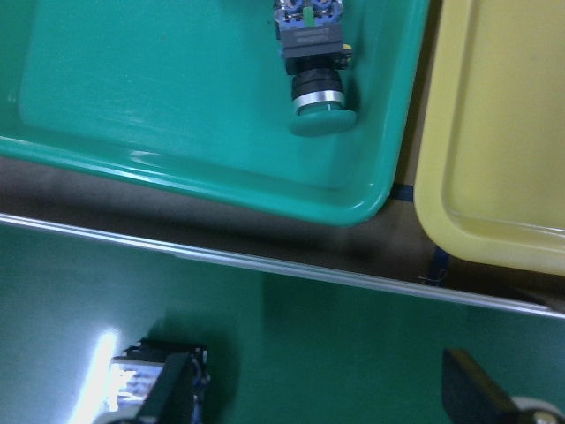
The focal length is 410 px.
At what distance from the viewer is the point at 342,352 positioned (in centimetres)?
18.5

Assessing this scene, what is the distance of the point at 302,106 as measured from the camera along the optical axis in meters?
0.223

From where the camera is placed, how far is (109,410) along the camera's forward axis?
0.619ft

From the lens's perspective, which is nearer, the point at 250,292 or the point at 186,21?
the point at 250,292

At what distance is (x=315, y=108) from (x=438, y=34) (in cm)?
7.6

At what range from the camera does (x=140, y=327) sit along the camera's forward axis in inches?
7.40

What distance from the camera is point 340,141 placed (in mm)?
250

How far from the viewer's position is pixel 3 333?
190mm

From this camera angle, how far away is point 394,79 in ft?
0.740

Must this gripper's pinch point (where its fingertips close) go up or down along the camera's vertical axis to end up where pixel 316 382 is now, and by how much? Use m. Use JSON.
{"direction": "down", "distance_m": 0.020}

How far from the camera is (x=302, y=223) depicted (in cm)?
25.3

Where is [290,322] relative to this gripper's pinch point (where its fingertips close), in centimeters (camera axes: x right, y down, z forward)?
(-0.9, -0.8, 2.4)

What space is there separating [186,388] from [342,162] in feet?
0.520

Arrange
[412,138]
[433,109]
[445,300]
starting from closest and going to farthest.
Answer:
[445,300] < [433,109] < [412,138]

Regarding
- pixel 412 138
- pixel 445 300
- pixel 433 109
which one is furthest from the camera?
pixel 412 138

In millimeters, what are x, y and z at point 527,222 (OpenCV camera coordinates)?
(146, 6, 246)

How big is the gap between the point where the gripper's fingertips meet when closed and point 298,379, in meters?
0.032

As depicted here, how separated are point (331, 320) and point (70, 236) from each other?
124 millimetres

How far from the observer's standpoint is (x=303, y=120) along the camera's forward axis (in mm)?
225

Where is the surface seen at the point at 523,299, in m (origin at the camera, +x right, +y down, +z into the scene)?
(0.125, 0.045, 0.213)

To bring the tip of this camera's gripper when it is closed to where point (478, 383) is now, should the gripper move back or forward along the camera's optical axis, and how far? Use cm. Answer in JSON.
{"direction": "back", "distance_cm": 4.2}

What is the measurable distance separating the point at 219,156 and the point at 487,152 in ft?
0.531

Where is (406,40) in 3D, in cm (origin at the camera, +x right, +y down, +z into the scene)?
(6.7, -9.4, 22.3)

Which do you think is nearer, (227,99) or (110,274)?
(110,274)

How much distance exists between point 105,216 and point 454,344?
20.9cm

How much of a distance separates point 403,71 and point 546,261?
127mm

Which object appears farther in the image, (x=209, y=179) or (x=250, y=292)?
(x=209, y=179)
